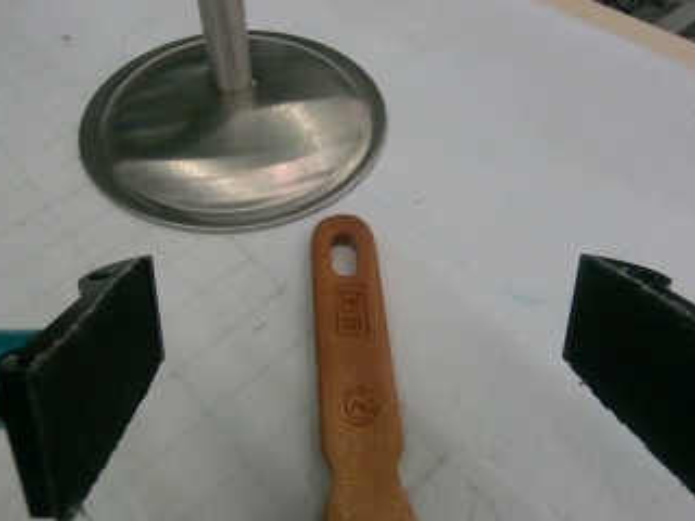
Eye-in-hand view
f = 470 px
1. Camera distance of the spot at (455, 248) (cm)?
Relative to the camera, the spot at (455, 248) sits at a depth of 19.0 cm.
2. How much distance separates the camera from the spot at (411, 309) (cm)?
The spot at (411, 309) is at a depth of 17.3 cm.
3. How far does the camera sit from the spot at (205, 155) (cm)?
In camera coordinates, the spot at (205, 155) has a depth of 20.0 cm.
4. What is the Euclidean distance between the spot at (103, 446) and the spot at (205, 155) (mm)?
The direct distance between the spot at (103, 446) and the spot at (205, 155) works out to 153 mm.
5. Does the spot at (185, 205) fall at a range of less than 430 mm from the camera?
Yes
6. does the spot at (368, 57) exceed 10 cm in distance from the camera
Yes
